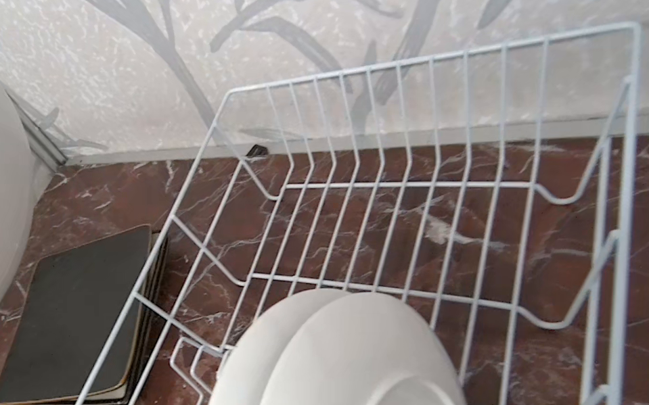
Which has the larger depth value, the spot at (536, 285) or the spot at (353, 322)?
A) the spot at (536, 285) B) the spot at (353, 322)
A) the spot at (536, 285)
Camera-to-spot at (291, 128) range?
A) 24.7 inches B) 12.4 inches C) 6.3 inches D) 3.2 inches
A) 24.7 inches
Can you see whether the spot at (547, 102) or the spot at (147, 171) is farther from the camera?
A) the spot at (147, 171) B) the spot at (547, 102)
A) the spot at (147, 171)
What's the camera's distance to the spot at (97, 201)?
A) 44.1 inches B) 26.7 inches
B) 26.7 inches
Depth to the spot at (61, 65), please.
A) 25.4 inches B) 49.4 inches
A) 25.4 inches
